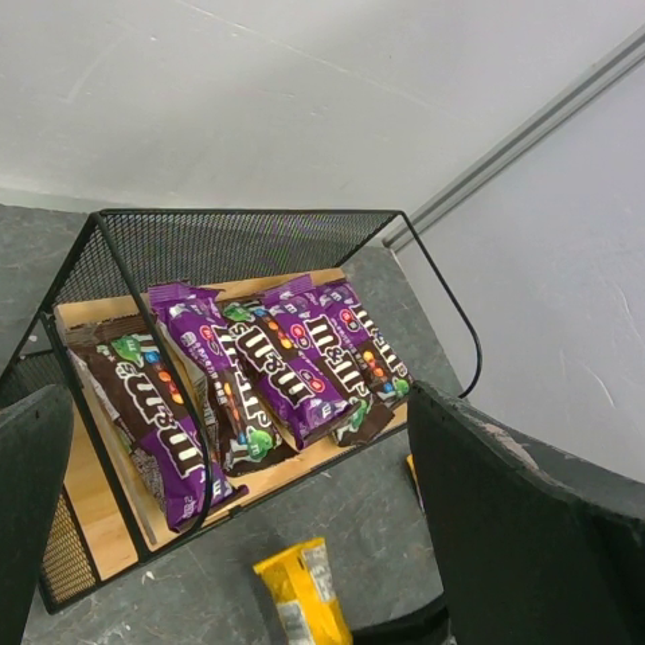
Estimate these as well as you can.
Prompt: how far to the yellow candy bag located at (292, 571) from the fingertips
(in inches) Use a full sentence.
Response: The yellow candy bag located at (292, 571) lies roughly 14.6 inches from the fingertips.

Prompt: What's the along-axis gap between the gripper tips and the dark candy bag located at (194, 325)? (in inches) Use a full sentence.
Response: In the pointing direction, the distance still to close between the jaws and the dark candy bag located at (194, 325) is 5.8 inches.

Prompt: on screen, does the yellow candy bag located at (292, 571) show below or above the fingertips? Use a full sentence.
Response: In the photo, the yellow candy bag located at (292, 571) is below the fingertips.

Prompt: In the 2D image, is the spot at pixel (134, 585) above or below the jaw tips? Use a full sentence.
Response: In the 2D image, the spot at pixel (134, 585) is below the jaw tips.

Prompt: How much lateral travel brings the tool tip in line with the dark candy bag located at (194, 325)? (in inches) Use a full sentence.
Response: The lateral move that lines the hand up with the dark candy bag located at (194, 325) is 1.1 inches to the left.

